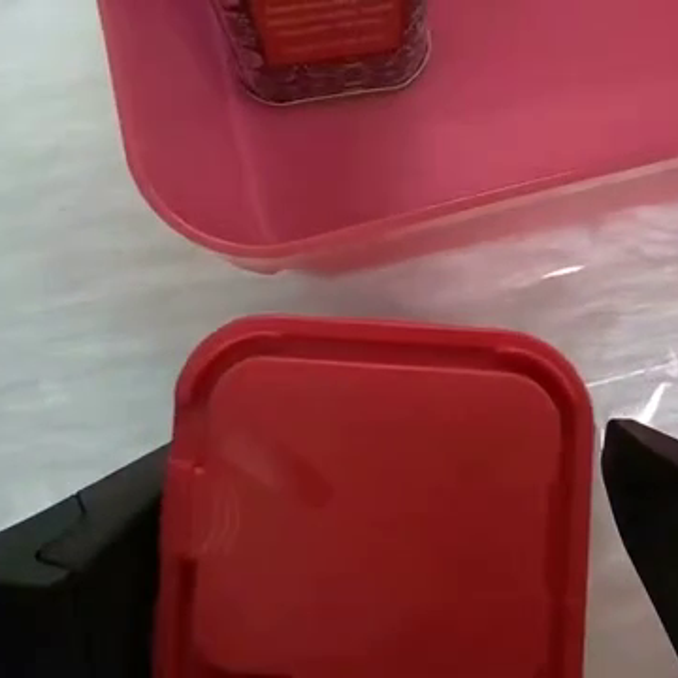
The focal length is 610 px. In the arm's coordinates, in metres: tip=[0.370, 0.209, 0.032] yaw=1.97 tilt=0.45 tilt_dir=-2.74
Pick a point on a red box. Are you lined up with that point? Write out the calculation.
Red box: at (377, 500)
Going straight down, the gripper lands at: (427, 450)
Error right in the picture ~ -0.009 m
Error up in the picture ~ -0.003 m
Picture right, in the arm's axes = (cos(yaw), sin(yaw)) = (cos(1.97), sin(1.97)) = (-0.389, 0.921)
Picture up, in the arm's axes = (-sin(yaw), cos(yaw)) = (-0.921, -0.389)
Move = error right * picture right + error up * picture up = -0.009 * (-0.389, 0.921) + (-0.003) * (-0.921, -0.389) = (0.006, -0.007) m
Goal = tip + move = (0.370, 0.209) + (0.006, -0.007) = (0.376, 0.202) m
Length of the move = sqrt(0.006**2 + (-0.007)**2) = 0.009 m
Lined up (within 0.02 m)? 0.009 < 0.02, so yes
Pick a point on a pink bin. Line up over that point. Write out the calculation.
Pink bin: at (556, 130)
Going straight down, the gripper lands at: (427, 450)
Error right in the picture ~ 0.037 m
Error up in the picture ~ 0.077 m
Picture right, in the arm's axes = (cos(yaw), sin(yaw)) = (cos(1.97), sin(1.97)) = (-0.389, 0.921)
Picture up, in the arm's axes = (-sin(yaw), cos(yaw)) = (-0.921, -0.389)
Move = error right * picture right + error up * picture up = 0.037 * (-0.389, 0.921) + 0.077 * (-0.921, -0.389) = (-0.085, 0.004) m
Goal = tip + move = (0.370, 0.209) + (-0.085, 0.004) = (0.285, 0.213) m
Length of the move = sqrt((-0.085)**2 + 0.004**2) = 0.085 m
Lined up before moving (within 0.02 m)? 0.085 >= 0.02, so no
